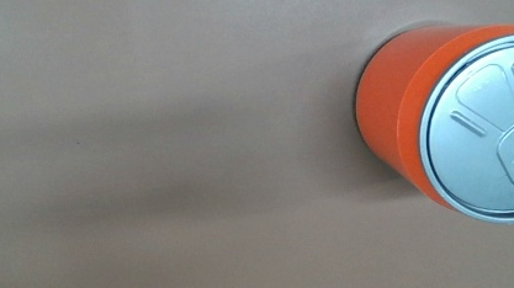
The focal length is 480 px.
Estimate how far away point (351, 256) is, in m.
0.648
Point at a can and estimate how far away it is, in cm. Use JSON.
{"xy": [496, 115], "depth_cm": 39.5}
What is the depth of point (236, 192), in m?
0.632
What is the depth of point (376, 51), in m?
0.581
